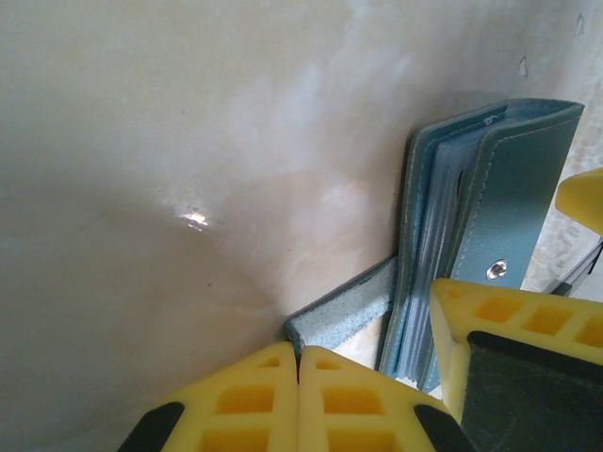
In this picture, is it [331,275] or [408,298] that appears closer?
[331,275]

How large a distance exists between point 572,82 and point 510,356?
6.72 inches

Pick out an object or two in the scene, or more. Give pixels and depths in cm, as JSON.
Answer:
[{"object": "holder", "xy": [490, 188], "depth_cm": 10.7}]

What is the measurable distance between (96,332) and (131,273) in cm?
1.1

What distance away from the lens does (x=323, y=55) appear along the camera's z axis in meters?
0.071

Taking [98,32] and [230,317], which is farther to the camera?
[230,317]

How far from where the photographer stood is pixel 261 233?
0.078m

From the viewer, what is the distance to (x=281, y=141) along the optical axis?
7.2 centimetres

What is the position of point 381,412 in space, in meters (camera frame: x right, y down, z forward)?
(0.015, 0.033, 0.066)

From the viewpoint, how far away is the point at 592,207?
15.5cm

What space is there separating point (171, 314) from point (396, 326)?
85mm

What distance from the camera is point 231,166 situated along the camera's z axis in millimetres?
67

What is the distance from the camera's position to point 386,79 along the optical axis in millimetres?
86

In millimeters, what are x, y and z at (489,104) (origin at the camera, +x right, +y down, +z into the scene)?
(67, -43, 127)

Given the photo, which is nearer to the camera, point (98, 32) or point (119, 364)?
point (98, 32)

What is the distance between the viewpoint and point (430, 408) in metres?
0.063

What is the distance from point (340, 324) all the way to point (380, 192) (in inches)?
1.60

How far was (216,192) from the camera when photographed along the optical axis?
0.067 m
